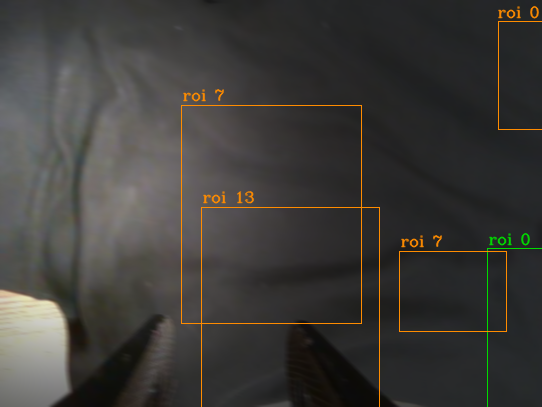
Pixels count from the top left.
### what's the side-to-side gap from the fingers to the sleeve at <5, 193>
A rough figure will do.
Left: 0.15 m

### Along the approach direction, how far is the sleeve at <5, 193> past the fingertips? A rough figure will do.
0.15 m

